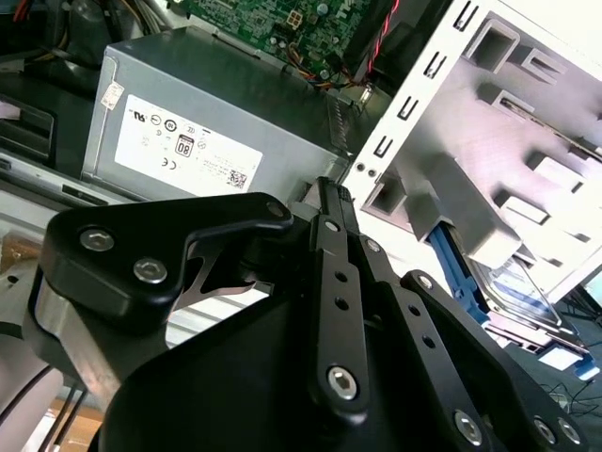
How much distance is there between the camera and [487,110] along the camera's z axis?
1.113 ft

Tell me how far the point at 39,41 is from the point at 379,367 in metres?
0.371

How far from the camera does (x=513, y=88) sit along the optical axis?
0.327 meters

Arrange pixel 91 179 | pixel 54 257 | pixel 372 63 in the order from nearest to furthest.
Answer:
pixel 54 257 → pixel 372 63 → pixel 91 179

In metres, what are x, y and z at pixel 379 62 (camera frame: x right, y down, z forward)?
(0.039, -0.080, 0.184)

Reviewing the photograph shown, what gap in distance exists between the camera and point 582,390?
183.4 centimetres

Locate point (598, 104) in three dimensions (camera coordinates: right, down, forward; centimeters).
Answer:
(26.8, -10.8, 33.1)

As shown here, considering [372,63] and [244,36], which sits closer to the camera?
[372,63]

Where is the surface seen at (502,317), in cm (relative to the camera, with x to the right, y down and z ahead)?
(15.0, 6.9, 27.2)

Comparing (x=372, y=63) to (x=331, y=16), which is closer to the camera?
(x=372, y=63)

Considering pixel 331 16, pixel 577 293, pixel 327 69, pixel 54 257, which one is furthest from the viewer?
pixel 577 293

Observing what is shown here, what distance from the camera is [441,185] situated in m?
0.344

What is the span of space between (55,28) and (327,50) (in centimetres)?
22.5

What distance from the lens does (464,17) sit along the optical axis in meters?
0.157

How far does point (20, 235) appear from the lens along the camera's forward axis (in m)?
0.443

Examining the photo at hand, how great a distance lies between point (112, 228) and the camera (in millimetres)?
80

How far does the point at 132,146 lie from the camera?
210 mm

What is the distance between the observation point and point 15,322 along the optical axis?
1.285 ft

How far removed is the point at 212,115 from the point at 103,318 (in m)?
0.149

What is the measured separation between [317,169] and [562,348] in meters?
0.242

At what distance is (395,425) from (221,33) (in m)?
0.324

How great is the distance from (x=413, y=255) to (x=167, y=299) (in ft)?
1.310
